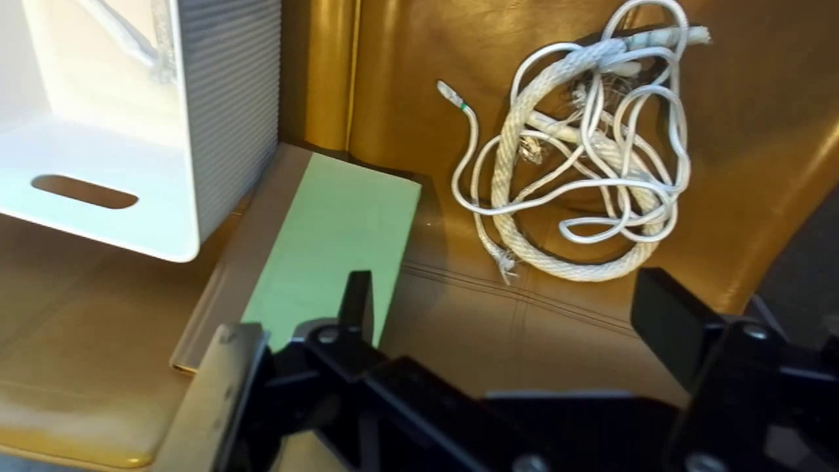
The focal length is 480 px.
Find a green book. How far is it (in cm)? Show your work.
Location: (342, 236)
Endpoints: (273, 245), (395, 280)
Size in pixels = √((395 - 273)² + (280 - 245)²) = 127 px
Actual size ≈ 10.9 cm
Depth = focal length × actual size / size in pixels = 480 × 10.9 / 127 = 41.2 cm
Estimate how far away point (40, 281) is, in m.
0.44
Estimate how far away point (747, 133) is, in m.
0.41
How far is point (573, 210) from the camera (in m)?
0.48
